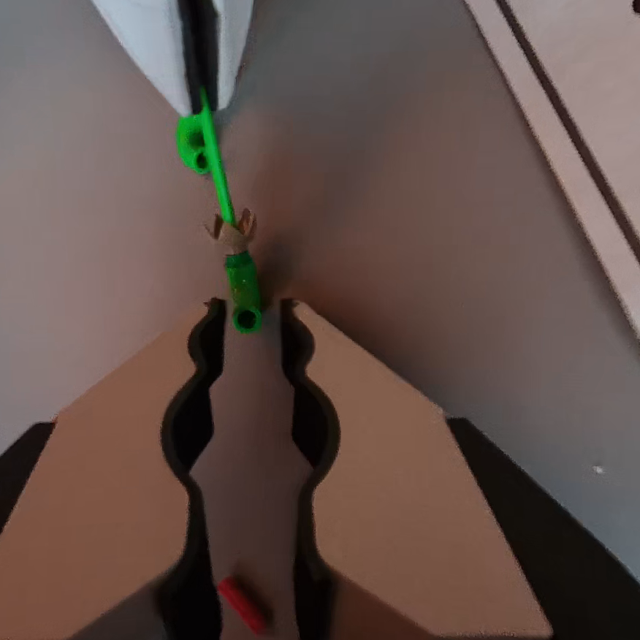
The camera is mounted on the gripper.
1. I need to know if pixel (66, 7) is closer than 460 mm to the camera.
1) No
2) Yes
2) Yes
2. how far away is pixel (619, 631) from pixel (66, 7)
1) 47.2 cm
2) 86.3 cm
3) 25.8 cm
3) 25.8 cm
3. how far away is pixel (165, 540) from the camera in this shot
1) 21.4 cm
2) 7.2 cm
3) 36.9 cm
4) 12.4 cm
2) 7.2 cm
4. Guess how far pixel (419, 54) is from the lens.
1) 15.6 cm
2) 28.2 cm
1) 15.6 cm
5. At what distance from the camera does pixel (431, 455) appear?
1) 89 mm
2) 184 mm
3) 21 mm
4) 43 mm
1) 89 mm
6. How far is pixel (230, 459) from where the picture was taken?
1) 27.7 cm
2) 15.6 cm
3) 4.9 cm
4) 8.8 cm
2) 15.6 cm
